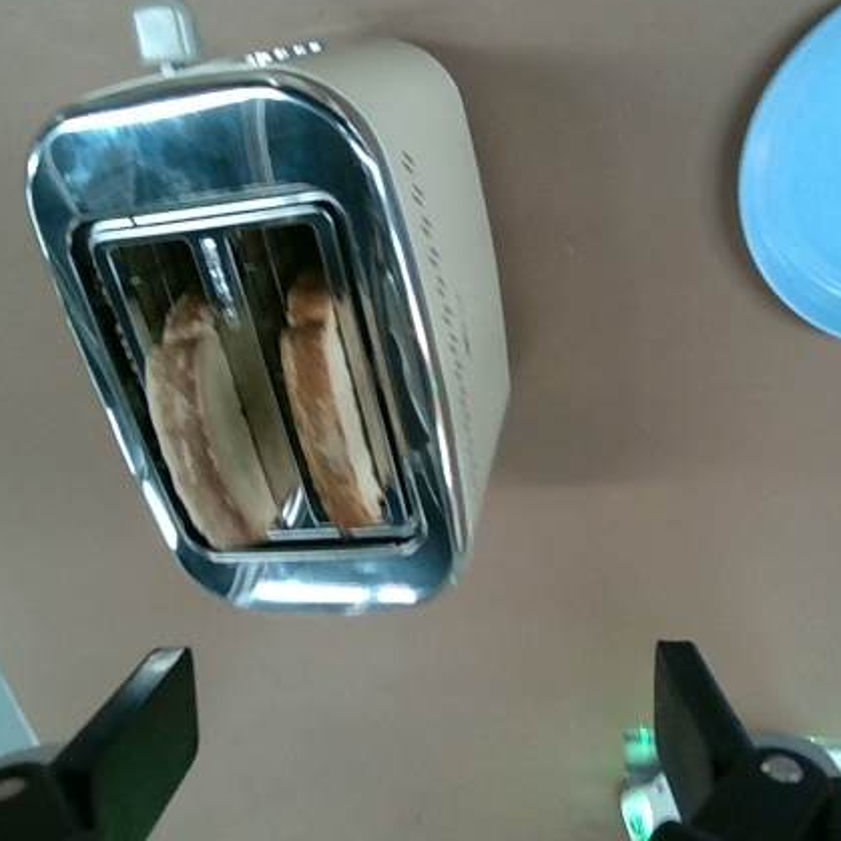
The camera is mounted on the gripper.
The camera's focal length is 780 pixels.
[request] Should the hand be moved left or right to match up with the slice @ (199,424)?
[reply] Left.
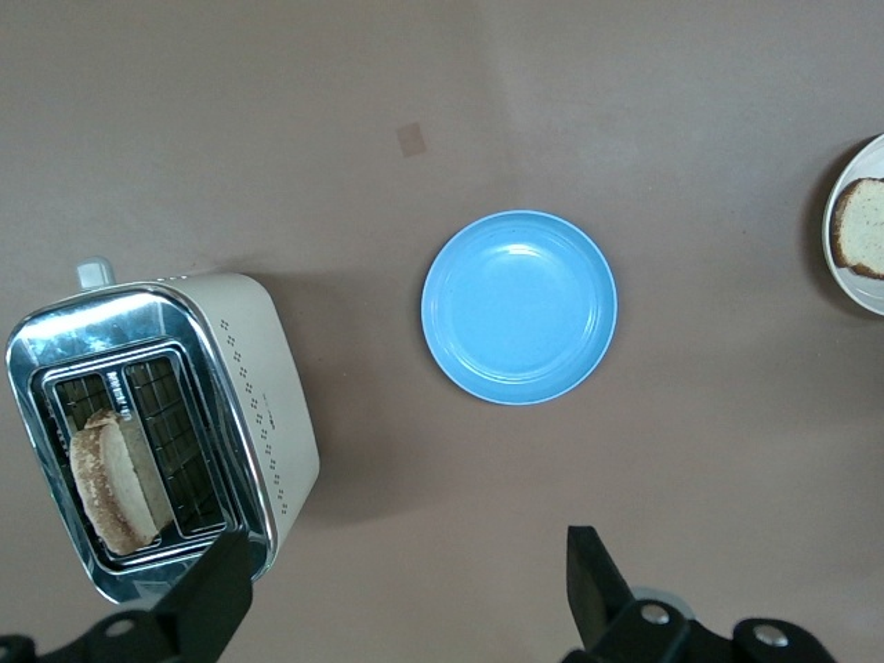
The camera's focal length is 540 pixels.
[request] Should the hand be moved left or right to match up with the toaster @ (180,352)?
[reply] Left.
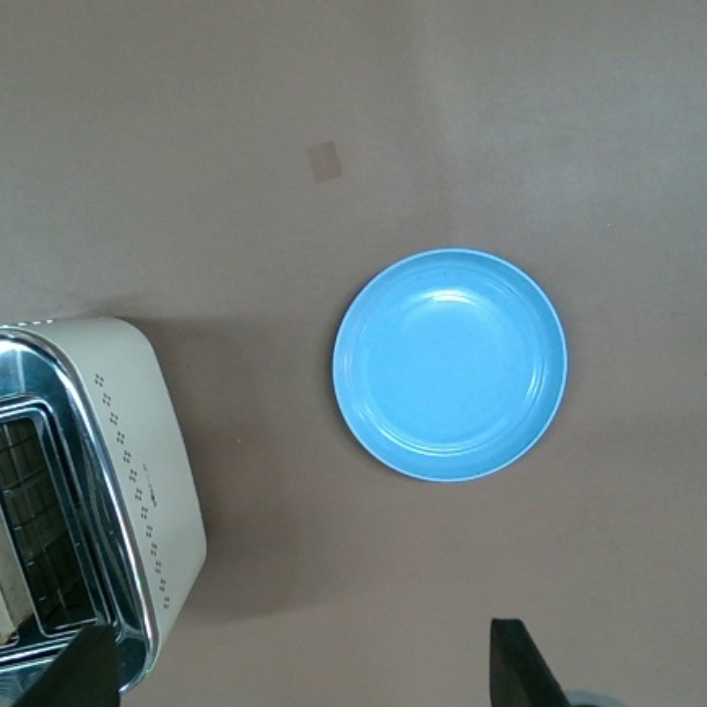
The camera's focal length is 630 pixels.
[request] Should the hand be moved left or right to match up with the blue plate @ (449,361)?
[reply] Right.
